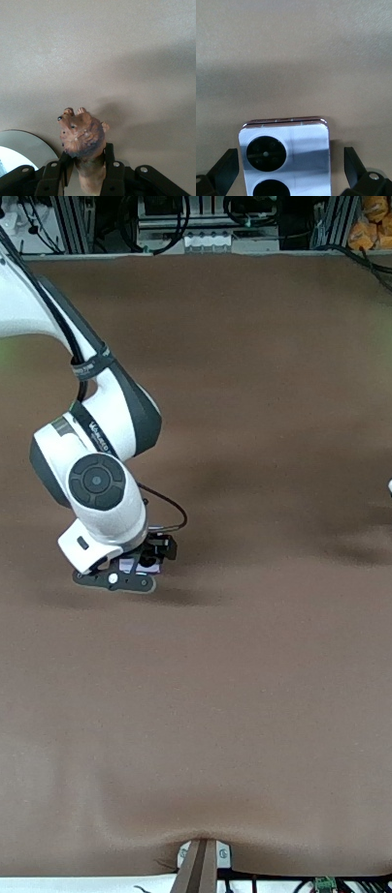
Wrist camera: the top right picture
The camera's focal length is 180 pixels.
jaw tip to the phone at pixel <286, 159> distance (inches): 0.8
